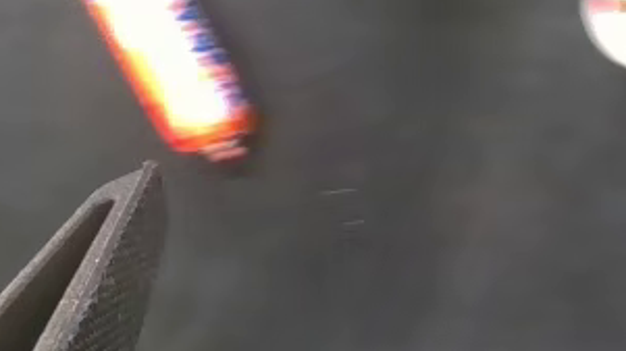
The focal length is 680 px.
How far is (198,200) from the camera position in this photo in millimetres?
280

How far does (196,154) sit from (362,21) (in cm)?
8.6

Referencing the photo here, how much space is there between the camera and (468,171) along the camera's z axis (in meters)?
0.241

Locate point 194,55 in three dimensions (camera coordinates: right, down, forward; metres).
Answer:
(-0.044, -0.045, 0.264)

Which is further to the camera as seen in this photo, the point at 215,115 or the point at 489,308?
the point at 215,115

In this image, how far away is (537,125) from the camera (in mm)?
234

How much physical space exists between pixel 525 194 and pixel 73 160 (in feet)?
0.629

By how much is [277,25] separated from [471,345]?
5.64 inches

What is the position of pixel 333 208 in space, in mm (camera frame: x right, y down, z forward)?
(8, 13, 259)

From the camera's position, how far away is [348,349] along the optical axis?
25.4cm

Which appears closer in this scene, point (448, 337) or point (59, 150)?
point (448, 337)

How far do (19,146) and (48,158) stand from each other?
0.017m

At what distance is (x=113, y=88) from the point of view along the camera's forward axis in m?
0.298

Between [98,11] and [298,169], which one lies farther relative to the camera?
[98,11]

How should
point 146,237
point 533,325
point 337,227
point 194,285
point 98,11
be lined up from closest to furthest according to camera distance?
point 146,237
point 533,325
point 337,227
point 194,285
point 98,11

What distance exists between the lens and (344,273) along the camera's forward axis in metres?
0.256

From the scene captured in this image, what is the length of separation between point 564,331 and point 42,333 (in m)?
0.185

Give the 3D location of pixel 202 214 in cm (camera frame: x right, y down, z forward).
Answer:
(-4.4, 1.7, 27.9)

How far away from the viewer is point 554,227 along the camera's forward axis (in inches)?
9.04

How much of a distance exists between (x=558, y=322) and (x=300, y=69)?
135 mm

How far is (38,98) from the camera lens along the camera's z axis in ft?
1.020

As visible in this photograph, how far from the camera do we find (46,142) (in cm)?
30.8

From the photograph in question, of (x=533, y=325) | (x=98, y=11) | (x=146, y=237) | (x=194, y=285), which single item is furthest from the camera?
(x=98, y=11)
